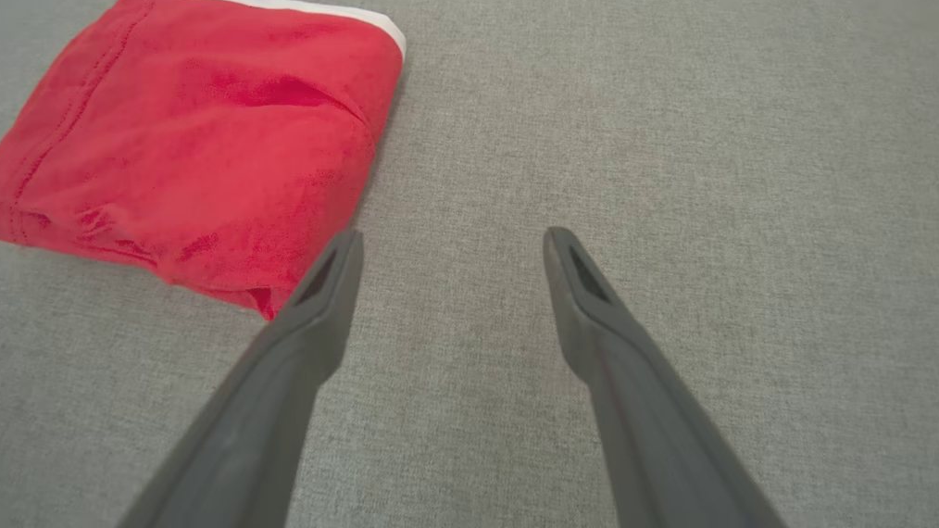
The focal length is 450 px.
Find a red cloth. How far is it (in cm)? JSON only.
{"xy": [177, 165], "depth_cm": 17.5}
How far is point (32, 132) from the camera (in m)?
0.178
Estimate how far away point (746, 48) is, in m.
0.250
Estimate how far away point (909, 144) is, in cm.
21.7
